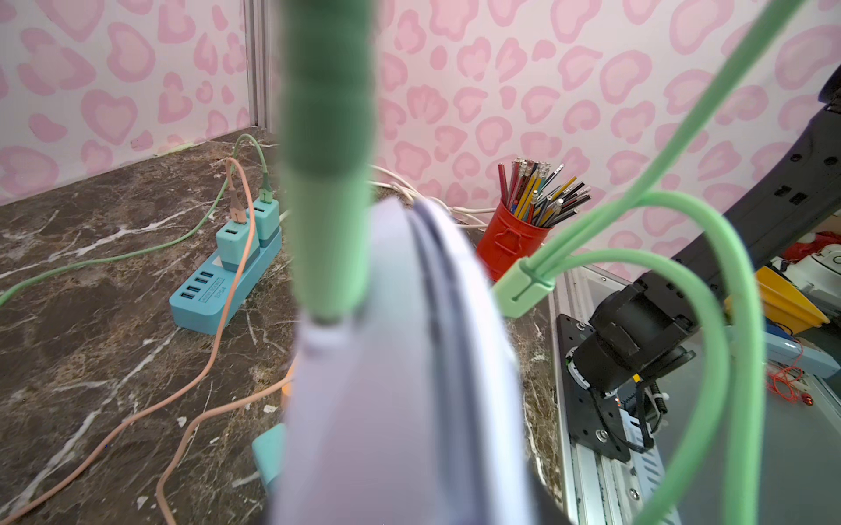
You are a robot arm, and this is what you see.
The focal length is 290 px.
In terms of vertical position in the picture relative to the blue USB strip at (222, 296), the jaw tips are further down.
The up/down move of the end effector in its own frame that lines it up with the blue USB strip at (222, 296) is 0.084 m down.
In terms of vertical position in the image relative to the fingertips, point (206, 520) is further down.
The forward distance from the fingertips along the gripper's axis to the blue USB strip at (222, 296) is 0.200 m.
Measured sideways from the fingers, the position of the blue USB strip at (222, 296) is 0.199 m to the left.
